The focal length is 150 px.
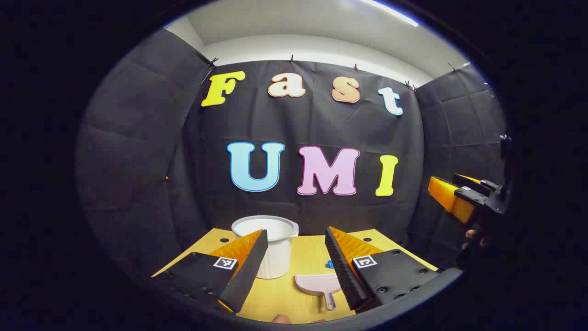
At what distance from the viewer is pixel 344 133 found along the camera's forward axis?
2.598 ft

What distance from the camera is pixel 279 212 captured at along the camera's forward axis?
0.792m

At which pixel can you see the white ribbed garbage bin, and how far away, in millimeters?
[271, 246], 376 millimeters

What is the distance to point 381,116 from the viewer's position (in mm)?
805

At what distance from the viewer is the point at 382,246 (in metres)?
0.564

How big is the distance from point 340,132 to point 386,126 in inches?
14.13

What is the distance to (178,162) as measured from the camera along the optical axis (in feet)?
2.293

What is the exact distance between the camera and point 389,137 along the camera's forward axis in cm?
80.1

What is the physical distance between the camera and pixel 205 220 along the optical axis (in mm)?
775

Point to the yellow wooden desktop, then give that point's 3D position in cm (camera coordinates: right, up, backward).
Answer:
(307, 257), at (6.4, -46.4, -56.0)

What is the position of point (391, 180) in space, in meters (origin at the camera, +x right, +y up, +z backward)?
(0.626, -0.091, -0.792)

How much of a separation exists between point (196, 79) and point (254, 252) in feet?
3.847

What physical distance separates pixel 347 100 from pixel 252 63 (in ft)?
2.504

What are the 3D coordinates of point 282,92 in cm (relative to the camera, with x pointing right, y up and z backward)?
(-6.9, 52.7, -78.5)

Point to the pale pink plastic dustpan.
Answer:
(317, 285)

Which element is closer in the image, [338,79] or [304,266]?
[304,266]

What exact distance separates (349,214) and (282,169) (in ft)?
1.622

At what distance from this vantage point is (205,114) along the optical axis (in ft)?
2.525

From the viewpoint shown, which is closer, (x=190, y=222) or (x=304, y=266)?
(x=304, y=266)
